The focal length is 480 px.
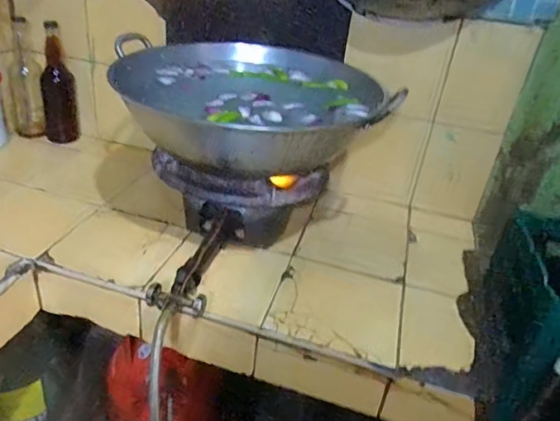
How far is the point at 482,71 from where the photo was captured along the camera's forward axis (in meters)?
0.917

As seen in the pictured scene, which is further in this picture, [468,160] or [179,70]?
[468,160]

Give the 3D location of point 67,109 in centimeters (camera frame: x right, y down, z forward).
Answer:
(-54.2, -25.6, 118.6)

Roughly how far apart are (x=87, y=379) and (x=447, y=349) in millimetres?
1036

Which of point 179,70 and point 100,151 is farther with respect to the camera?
point 100,151

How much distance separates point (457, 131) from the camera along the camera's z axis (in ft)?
3.229

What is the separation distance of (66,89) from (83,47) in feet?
0.396

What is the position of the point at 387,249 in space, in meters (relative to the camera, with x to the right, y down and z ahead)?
(0.206, 0.074, 0.933)

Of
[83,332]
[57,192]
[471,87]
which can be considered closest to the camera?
[471,87]

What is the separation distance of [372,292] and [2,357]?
896 mm

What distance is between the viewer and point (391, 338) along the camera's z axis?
2.380 feet

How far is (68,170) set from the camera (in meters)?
1.061

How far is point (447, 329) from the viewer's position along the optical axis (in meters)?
0.746

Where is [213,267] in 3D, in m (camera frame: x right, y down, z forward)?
(-0.115, 0.098, 0.819)

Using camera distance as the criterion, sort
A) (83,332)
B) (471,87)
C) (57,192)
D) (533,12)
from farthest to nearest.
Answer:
1. (83,332)
2. (57,192)
3. (471,87)
4. (533,12)

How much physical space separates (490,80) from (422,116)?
0.135m

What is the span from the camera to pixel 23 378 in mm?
1162

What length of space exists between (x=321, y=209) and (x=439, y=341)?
15.66 inches

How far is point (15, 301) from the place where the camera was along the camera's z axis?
0.745 m

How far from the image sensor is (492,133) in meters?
0.964

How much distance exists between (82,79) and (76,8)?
162 mm

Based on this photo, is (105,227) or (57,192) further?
(57,192)

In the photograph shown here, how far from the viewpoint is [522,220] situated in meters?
1.013
